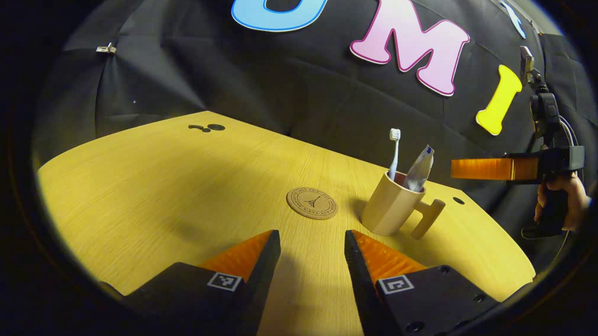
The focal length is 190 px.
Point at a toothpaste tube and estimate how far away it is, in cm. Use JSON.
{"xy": [418, 168], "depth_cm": 23.9}
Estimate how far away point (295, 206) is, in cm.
28.2
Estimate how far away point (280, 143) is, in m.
0.530
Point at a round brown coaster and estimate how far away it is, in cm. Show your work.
Pixel: (311, 203)
Edge pixels: (287, 193), (336, 213)
Span in the image = sqrt((336 - 287)**2 + (213 - 193)**2) = 53 px
True span ~ 8.8 cm
Distance = focal length * true span / span in the image = 190 * 8.8 / 53 = 31.5 cm
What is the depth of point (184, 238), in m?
0.151
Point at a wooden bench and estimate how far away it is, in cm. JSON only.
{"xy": [175, 186], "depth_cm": 22.3}
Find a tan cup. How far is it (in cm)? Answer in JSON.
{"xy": [391, 209], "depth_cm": 24.6}
